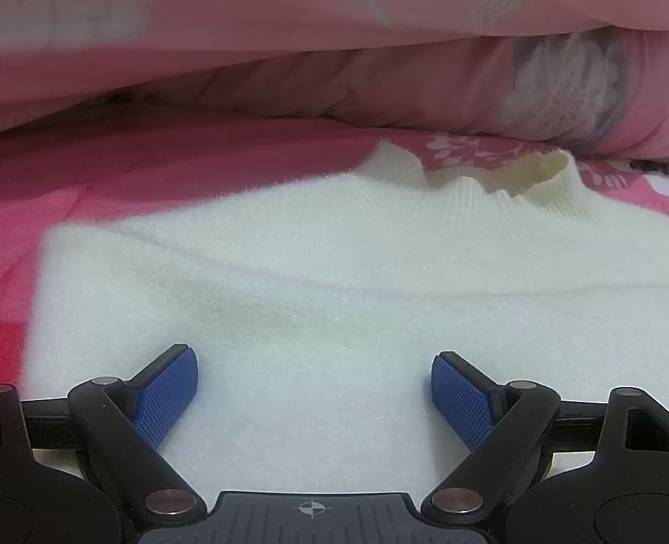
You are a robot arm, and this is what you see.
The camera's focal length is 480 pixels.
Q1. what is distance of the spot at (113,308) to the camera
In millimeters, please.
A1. About 141 millimeters.

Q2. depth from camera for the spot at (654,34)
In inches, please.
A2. About 14.0 inches.

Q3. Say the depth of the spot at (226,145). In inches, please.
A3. About 11.3 inches.

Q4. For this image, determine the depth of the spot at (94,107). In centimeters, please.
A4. About 28.0 centimeters.

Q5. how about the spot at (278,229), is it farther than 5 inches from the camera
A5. Yes.

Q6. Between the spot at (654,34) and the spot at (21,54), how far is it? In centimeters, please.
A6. About 50.8 centimeters.

